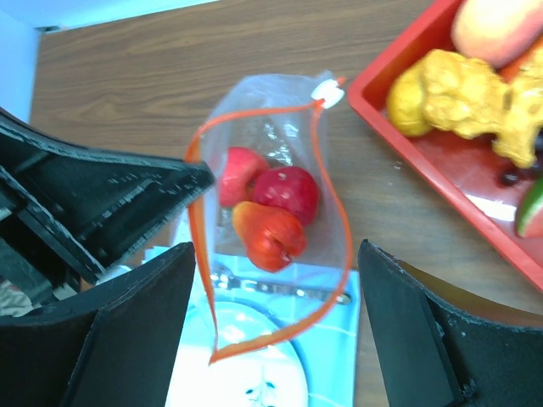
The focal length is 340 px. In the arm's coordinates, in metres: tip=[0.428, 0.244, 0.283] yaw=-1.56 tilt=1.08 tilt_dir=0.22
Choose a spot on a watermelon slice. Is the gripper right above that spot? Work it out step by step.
Watermelon slice: at (529, 220)
Going straight down, the gripper lands at: (356, 257)
Offset right in the image ≈ 0.164 m
Offset up in the image ≈ 0.031 m
Image right, in the arm's axes = (cos(yaw), sin(yaw)) = (cos(-1.56), sin(-1.56)) = (0.011, -1.000)
Image up, in the arm's axes = (-sin(yaw), cos(yaw)) = (1.000, 0.011)
Move = offset right × image right + offset up × image up = 0.164 × (0.011, -1.000) + 0.031 × (1.000, 0.011) = (0.033, -0.164) m
Goal = tip + move = (0.428, 0.244) + (0.033, -0.164) = (0.461, 0.080) m
Distance to move = √(0.033² + (-0.164)²) = 0.167 m
Lined up (within 0.02 m)? 0.167 ≥ 0.02, so no
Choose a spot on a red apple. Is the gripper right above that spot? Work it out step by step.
Red apple: at (289, 188)
Going straight down, the gripper lands at: (356, 257)
Offset right in the image ≈ -0.055 m
Offset up in the image ≈ 0.070 m
Image right, in the arm's axes = (cos(yaw), sin(yaw)) = (cos(-1.56), sin(-1.56)) = (0.011, -1.000)
Image up, in the arm's axes = (-sin(yaw), cos(yaw)) = (1.000, 0.011)
Move = offset right × image right + offset up × image up = -0.055 × (0.011, -1.000) + 0.070 × (1.000, 0.011) = (0.069, 0.056) m
Goal = tip + move = (0.428, 0.244) + (0.069, 0.056) = (0.497, 0.300) m
Distance to move = √(0.069² + 0.056²) = 0.089 m
Lined up (within 0.02 m)? 0.089 ≥ 0.02, so no
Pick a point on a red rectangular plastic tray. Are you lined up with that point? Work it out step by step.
Red rectangular plastic tray: at (461, 167)
Going straight down, the gripper lands at: (356, 257)
Offset right in the image ≈ 0.115 m
Offset up in the image ≈ 0.094 m
Image right, in the arm's axes = (cos(yaw), sin(yaw)) = (cos(-1.56), sin(-1.56)) = (0.011, -1.000)
Image up, in the arm's axes = (-sin(yaw), cos(yaw)) = (1.000, 0.011)
Move = offset right × image right + offset up × image up = 0.115 × (0.011, -1.000) + 0.094 × (1.000, 0.011) = (0.095, -0.114) m
Goal = tip + move = (0.428, 0.244) + (0.095, -0.114) = (0.523, 0.130) m
Distance to move = √(0.095² + (-0.114)²) = 0.148 m
Lined up (within 0.02 m)? 0.148 ≥ 0.02, so no
